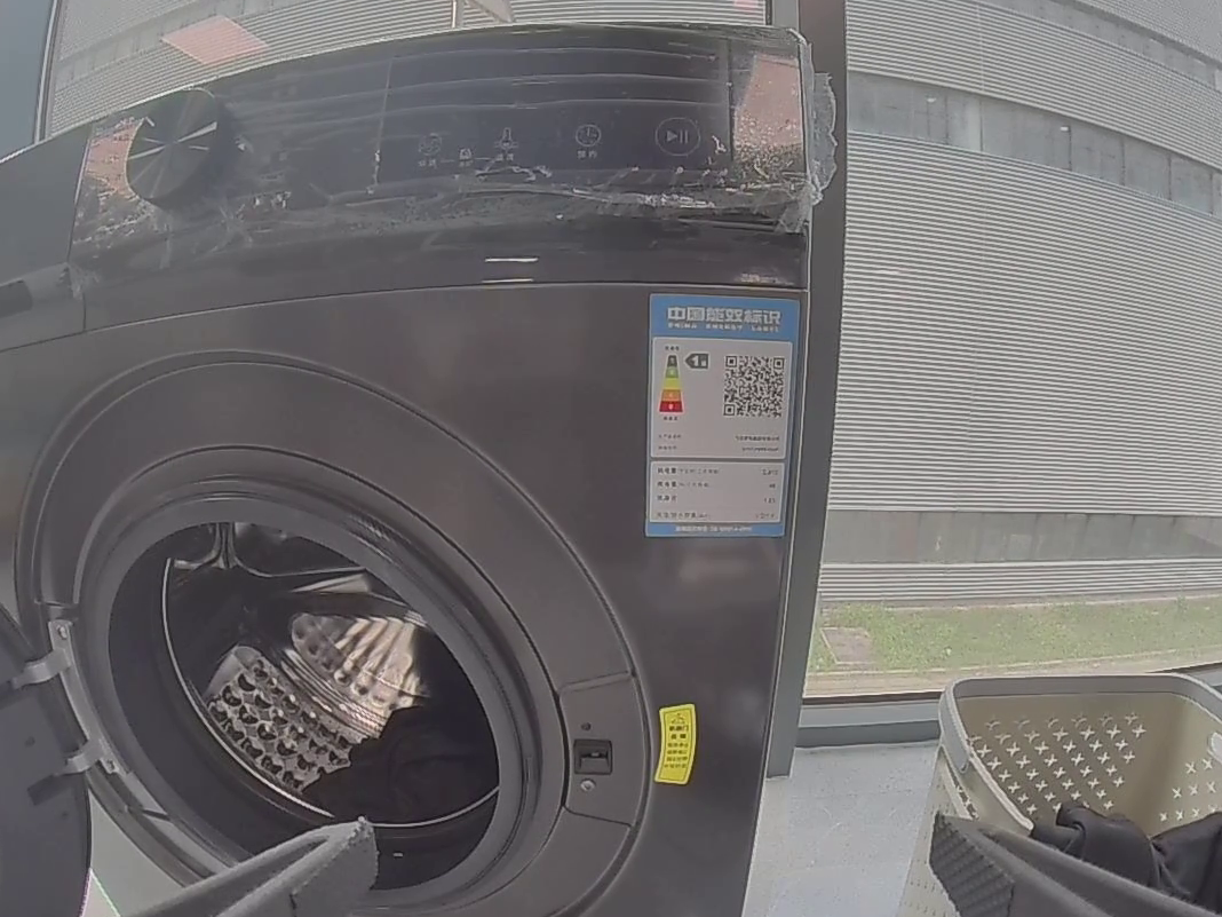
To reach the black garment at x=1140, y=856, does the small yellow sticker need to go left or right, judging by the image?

right

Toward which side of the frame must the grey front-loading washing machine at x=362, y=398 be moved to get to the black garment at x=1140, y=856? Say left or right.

right

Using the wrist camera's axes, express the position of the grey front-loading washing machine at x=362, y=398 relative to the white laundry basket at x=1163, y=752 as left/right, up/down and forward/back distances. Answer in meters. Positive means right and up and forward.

(-0.800, +0.347, -0.310)

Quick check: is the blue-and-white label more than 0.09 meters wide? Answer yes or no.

No

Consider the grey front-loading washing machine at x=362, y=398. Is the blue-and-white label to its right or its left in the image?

right

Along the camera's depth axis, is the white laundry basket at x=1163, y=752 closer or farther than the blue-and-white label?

farther

